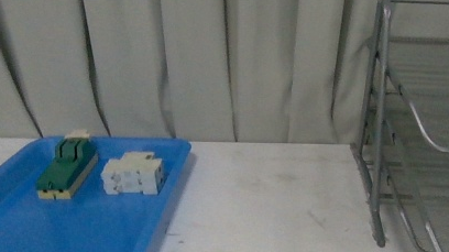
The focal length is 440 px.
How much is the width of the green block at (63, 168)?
To fit around the green block at (63, 168), the fingers should spread 2.2 inches.

